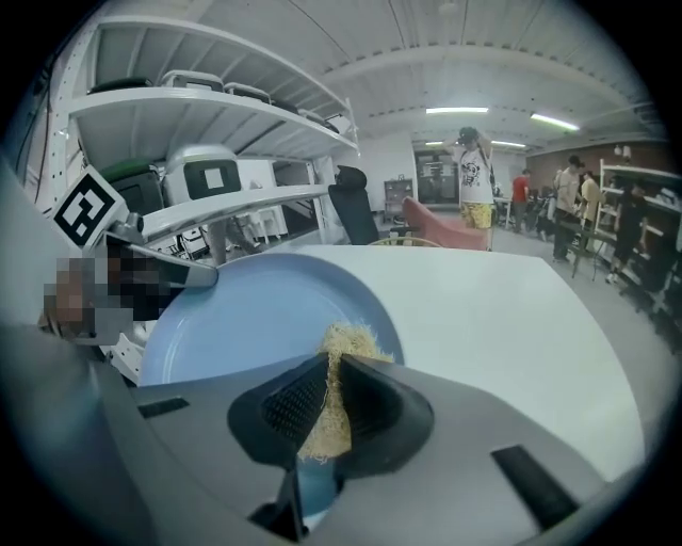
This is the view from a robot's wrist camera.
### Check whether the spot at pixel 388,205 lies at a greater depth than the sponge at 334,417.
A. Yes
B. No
A

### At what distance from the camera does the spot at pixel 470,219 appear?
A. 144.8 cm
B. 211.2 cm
A

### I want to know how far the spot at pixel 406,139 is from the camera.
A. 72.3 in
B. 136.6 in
B

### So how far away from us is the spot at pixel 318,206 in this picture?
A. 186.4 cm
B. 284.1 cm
A

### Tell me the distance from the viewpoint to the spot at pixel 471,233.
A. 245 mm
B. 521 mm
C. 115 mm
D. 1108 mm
D

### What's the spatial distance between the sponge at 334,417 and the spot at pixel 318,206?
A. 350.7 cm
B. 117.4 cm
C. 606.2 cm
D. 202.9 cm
D

